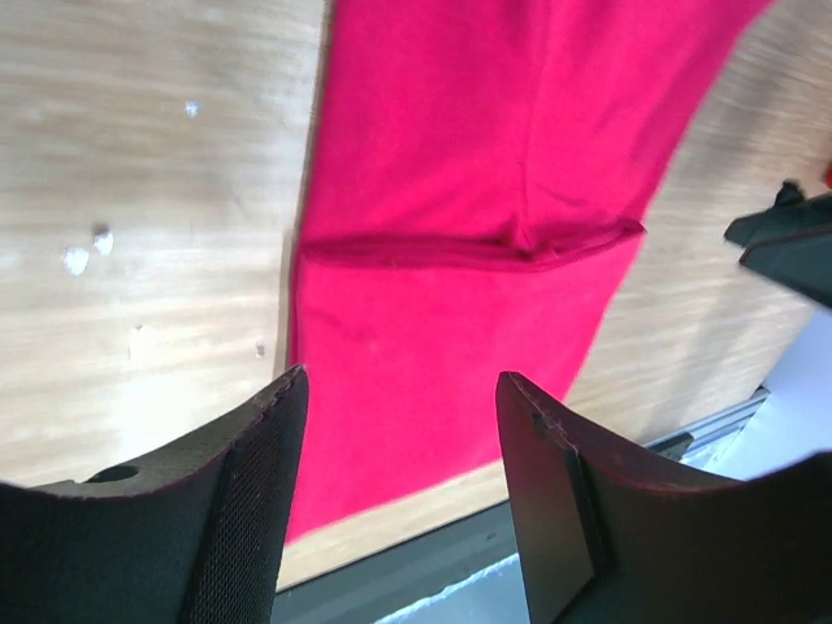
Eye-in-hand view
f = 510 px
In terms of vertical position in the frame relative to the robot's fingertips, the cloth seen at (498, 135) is further up.
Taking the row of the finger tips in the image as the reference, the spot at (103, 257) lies above it.
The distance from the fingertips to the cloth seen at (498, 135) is 115 millimeters.
